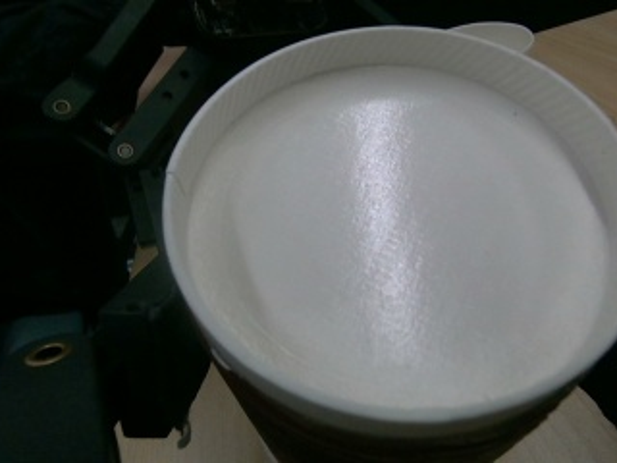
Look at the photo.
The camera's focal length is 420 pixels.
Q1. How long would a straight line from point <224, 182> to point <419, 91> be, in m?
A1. Around 0.052 m, point to point.

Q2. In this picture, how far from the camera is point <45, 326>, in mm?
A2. Depth: 317 mm.

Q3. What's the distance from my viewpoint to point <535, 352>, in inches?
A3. Around 2.7 in.

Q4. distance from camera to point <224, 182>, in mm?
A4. Point <224, 182> sits about 92 mm away.

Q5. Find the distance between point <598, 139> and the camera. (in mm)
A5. About 82 mm.

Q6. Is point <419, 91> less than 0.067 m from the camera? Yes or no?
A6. No.

